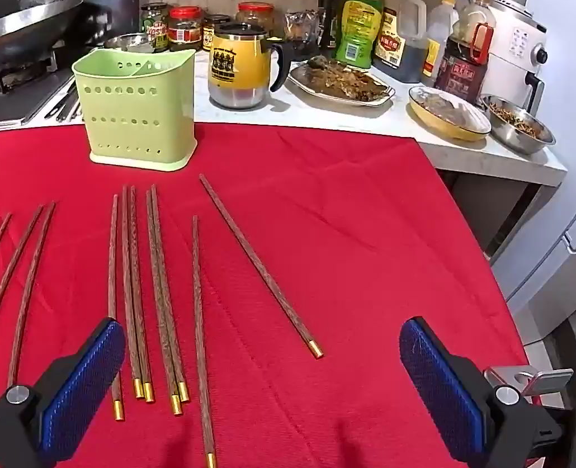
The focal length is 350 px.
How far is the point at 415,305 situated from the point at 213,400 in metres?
0.207

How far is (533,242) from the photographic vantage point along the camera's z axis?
78.9cm

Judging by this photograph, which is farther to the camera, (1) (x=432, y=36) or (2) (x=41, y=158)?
(1) (x=432, y=36)

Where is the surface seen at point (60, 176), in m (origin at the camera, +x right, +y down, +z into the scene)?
(-0.292, -0.074, 0.369)

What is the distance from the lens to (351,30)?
72.8cm

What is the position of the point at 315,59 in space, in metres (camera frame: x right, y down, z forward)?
(0.062, -0.356, 0.642)

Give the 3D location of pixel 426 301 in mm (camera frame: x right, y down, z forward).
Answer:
(139, 67, 322)

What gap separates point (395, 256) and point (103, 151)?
1.236 ft

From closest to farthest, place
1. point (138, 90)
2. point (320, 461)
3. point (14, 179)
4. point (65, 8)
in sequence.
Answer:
point (320, 461) → point (138, 90) → point (14, 179) → point (65, 8)

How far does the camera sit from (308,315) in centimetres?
29.6

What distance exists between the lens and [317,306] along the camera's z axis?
304 mm

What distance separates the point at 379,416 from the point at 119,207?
0.332 meters

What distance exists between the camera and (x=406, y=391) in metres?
0.256

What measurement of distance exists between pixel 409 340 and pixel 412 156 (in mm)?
453

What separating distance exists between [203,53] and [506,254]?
1.015m

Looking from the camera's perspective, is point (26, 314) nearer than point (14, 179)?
Yes

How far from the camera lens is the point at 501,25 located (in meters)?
0.569

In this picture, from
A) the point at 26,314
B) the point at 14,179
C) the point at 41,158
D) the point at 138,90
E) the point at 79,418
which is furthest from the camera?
the point at 41,158

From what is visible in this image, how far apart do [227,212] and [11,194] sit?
0.953 ft

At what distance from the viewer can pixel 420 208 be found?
1.375ft

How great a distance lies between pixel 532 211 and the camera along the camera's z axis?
0.767m

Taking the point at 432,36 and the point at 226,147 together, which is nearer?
the point at 226,147

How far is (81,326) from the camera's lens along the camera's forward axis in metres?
0.249
